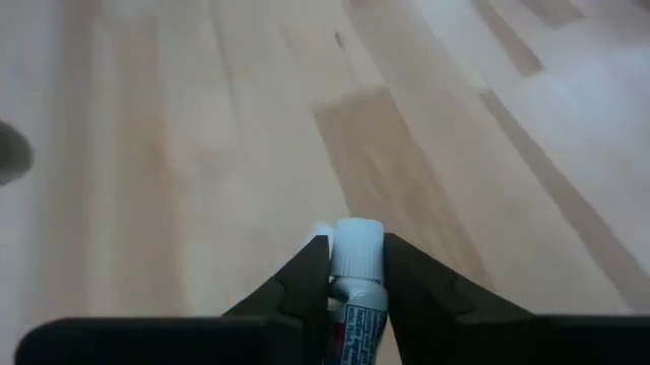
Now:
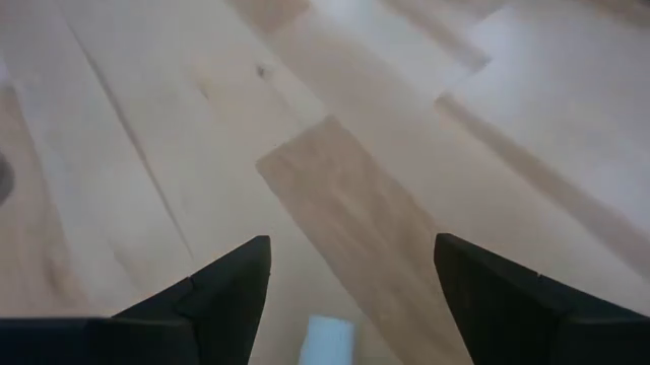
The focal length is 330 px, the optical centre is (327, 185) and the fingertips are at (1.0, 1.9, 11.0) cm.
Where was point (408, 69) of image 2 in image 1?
[466, 62]
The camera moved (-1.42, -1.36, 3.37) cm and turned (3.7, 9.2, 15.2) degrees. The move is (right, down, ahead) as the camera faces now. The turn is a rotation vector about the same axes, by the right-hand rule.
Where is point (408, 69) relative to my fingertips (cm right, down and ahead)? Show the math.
In image 1: (466, 62)
Lens distortion: small
Without the rotation = (466, 62) rotated by (-3.7, -9.2, -15.2) degrees = (374, 67)
Shift in x = 374 - 408 = -34 px
Pixels from centre = 374 - 327 = 47 px
Depth = (focal length * move right - pixels from centre * move ahead) / shift = (330 * (-1.42) - 47 * 3.37) / (-34) = (-468.6 - 158.39) / (-34) = -626.99 / (-34) = 18.4 cm
Right of the camera = (x - centre x) * depth / focal length = (408 - 327) * 18.4 / 330 = 4.5 cm
Down from the camera = (y - centre y) * depth / focal length = (69 - 185) * 18.4 / 330 = -6.5 cm
From the fingertips = (right, down, depth) - fingertips = (4.5, -6.5, 18.4) - (1.0, 1.9, 11.0) = (3.5, -8.4, 7.4) cm
Would closing now pinch that exact spot? no
